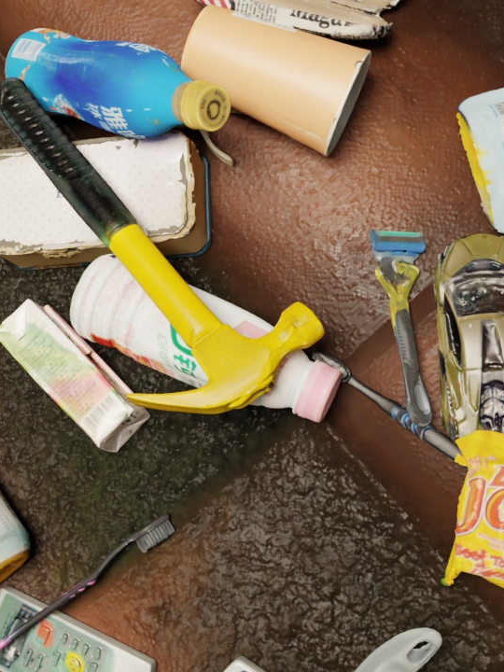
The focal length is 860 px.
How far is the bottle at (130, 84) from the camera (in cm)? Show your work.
Endpoints: (5, 59), (228, 116)
Actual span ≈ 16.6 cm
Span in the image = sqrt((228 - 5)^2 + (116 - 59)^2) = 230 px
Depth = focal length * actual span / span in the image = 860 * 16.6 / 230 = 62.1 cm
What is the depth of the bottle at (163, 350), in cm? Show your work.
Endpoints: (76, 285), (334, 398)
Actual span ≈ 20.3 cm
Span in the image = sqrt((334 - 76)^2 + (398 - 285)^2) = 282 px
Depth = focal length * actual span / span in the image = 860 * 20.3 / 282 = 61.9 cm
